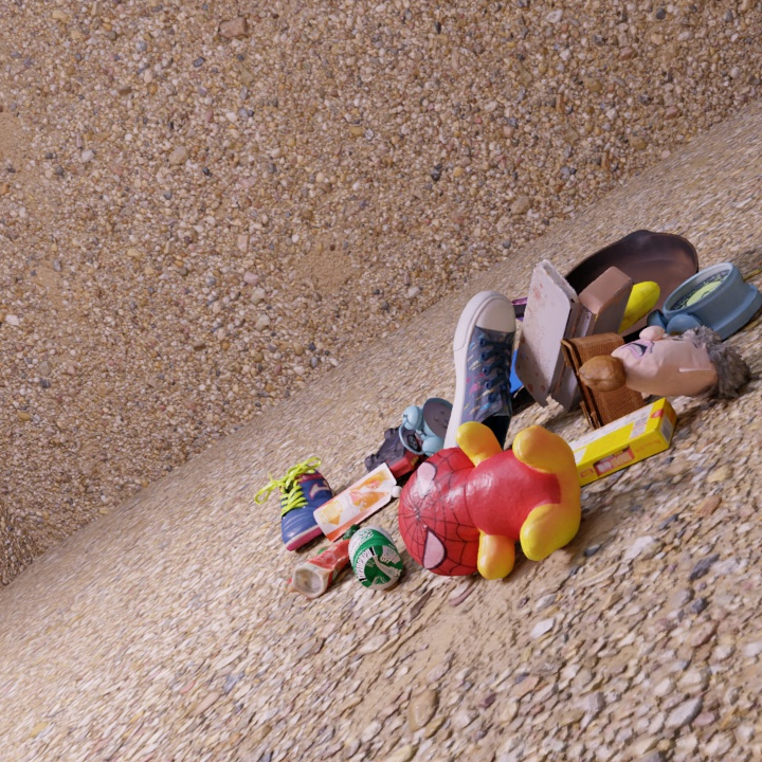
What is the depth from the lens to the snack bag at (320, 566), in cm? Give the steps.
Edges: (292, 574), (357, 528)
Physical size parallel to the image plane ≈ 10.2 cm
Apparent size = √((357 - 292)² + (574 - 528)²) = 80 px
Focal length ≈ 970 px
Distance = focal length × physical size / apparent size = 970 × 10.2 / 80 = 123.7 cm
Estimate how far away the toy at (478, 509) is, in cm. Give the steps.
Edges: (398, 502), (580, 502)
Physical size parallel to the image plane ≈ 17.4 cm
Apparent size = 580 - 398 = 182 px
Distance = focal length × physical size / apparent size = 970 × 17.4 / 182 = 92.7 cm
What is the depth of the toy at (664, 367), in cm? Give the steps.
Edges: (580, 367), (750, 372)
Physical size parallel to the image plane ≈ 17.2 cm
Apparent size = √((750 - 580)² + (372 - 367)²) = 170 px
Distance = focal length × physical size / apparent size = 970 × 17.2 / 170 = 98.1 cm
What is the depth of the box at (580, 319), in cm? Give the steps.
Edges: (607, 268), (573, 406)
Physical size parallel to the image plane ≈ 17.2 cm
Apparent size = √((607 - 573)² + (406 - 268)²) = 142 px
Distance = focal length × physical size / apparent size = 970 × 17.2 / 142 = 117.5 cm
